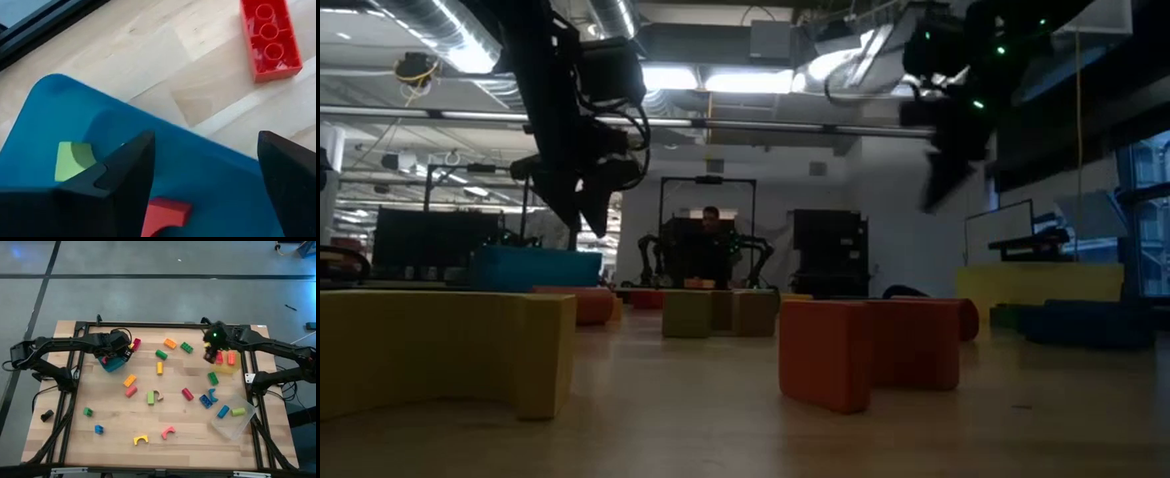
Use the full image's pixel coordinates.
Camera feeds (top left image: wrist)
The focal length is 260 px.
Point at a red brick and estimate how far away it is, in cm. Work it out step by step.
Location: (270, 35)
Opposite edges: (245, 41), (292, 30)
Size in pixels = sqrt((292 - 245)**2 + (41 - 30)**2) = 48 px
Real size ~ 3.4 cm
Distance = focal length * real size / size in pixels = 260 * 3.4 / 48 = 18.4 cm
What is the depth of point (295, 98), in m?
0.20
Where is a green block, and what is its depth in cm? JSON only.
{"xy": [74, 161], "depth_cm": 18.4}
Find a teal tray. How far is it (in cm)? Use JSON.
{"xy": [62, 118], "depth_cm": 19.5}
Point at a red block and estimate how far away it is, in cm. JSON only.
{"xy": [167, 215], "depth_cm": 16.0}
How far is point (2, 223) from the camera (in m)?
0.04
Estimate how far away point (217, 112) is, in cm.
20.5
